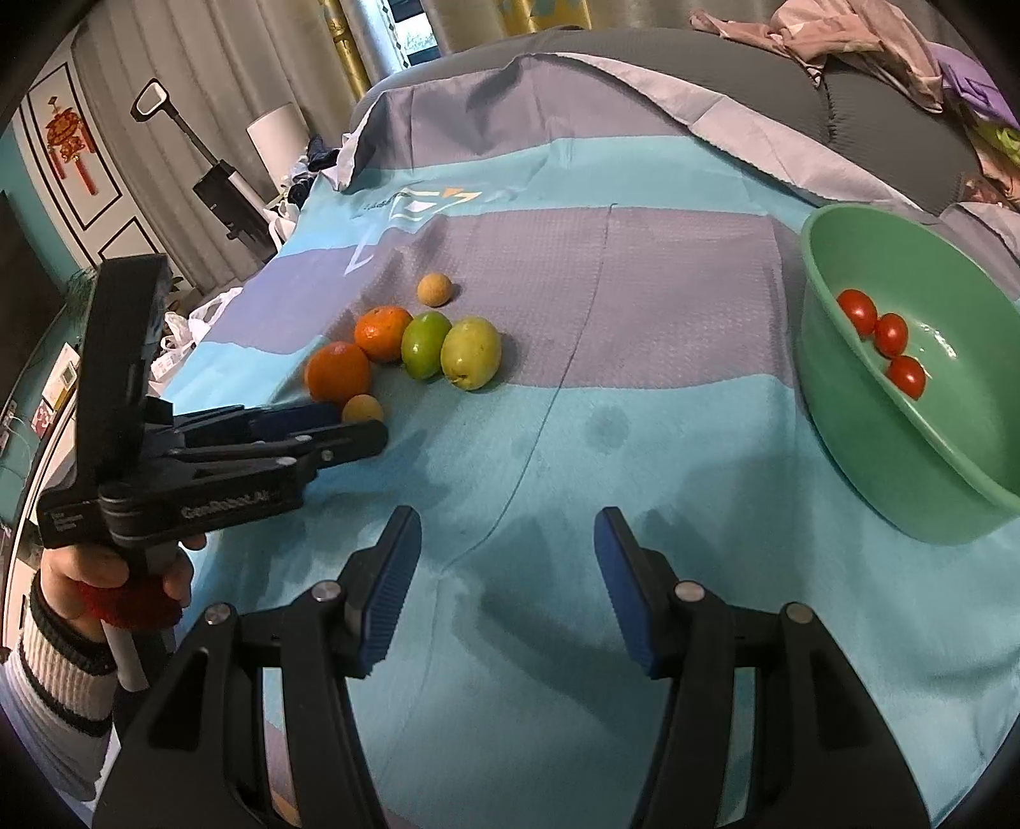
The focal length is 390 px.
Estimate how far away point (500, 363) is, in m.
0.236
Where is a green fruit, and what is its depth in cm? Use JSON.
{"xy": [426, 332], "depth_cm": 23.0}
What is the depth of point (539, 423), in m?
0.202
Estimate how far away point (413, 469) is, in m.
0.203
